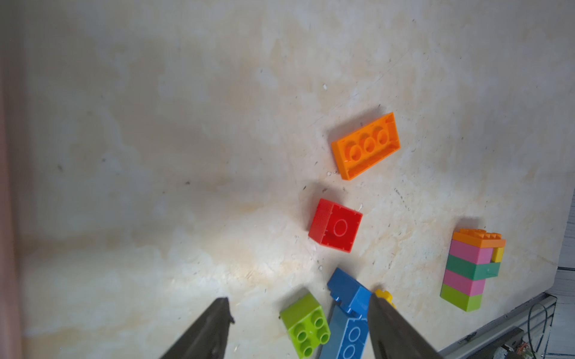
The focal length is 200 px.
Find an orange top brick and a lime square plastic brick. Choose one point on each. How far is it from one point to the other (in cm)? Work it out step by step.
Orange top brick: pixel (368, 145), depth ≈ 17.2 cm
Lime square plastic brick: pixel (302, 317), depth ≈ 15.5 cm
Offset across the image ≈ 14.0 cm
Depth offset = 17.2 - 15.5 = 1.7 cm
Straight-line distance = sqrt(offset across the image^2 + depth offset^2) = sqrt(14.0^2 + 1.7^2) = 14.1 cm
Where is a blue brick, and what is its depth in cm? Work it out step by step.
Position in the image: (350, 293)
Opposite edges: (340, 306), (359, 282)
Apparent span = sqrt((359 - 340)^2 + (306 - 282)^2) = 31 px
Real span ≈ 2.4 cm
Depth = focal length * real span / apparent span = 200 * 2.4 / 31 = 15.5 cm
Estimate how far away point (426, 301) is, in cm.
25.6
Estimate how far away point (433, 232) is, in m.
0.241
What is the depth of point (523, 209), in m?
0.342
